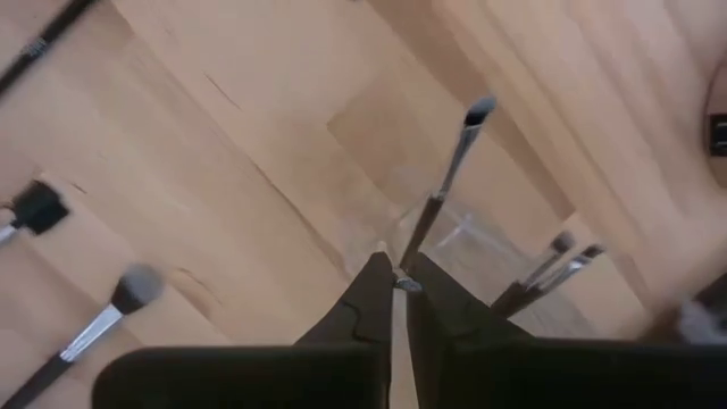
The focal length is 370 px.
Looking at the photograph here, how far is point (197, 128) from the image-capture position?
0.21 metres

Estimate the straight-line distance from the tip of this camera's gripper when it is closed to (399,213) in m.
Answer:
0.13

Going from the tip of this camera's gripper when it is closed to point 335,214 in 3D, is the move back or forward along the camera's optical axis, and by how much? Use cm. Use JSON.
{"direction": "forward", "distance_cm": 12.3}

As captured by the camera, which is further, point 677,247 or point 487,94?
point 677,247

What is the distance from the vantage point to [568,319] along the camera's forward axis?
0.863 ft

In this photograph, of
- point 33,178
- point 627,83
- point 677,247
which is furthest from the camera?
point 677,247

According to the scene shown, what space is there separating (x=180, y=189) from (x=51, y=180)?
0.07 meters

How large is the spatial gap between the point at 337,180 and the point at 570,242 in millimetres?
165

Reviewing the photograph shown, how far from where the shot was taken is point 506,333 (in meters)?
0.06

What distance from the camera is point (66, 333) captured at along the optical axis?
23.1 cm

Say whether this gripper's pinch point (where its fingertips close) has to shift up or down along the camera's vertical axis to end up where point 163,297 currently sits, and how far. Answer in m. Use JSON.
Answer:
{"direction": "down", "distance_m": 0.039}

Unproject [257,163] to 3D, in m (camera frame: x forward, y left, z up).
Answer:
(0.222, 0.062, 0.026)

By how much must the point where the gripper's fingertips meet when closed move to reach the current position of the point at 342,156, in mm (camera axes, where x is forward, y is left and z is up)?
(116, 21, 49)

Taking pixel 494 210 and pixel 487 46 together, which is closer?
pixel 487 46

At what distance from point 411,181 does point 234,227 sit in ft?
0.37

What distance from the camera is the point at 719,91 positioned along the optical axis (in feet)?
0.76

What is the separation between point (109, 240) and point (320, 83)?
0.520 ft

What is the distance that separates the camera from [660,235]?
0.842 ft

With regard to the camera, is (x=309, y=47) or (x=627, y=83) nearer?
(x=309, y=47)

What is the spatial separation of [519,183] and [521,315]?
94 mm

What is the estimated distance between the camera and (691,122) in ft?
0.80

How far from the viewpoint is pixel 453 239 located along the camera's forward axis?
0.797ft

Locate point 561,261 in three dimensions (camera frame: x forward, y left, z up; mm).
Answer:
(254, -139, -38)

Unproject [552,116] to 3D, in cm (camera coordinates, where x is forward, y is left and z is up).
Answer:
(23.3, -12.2, 5.7)

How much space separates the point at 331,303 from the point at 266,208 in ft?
0.25

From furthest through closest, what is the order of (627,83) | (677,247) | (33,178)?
(677,247), (627,83), (33,178)

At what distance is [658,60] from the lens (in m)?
0.23
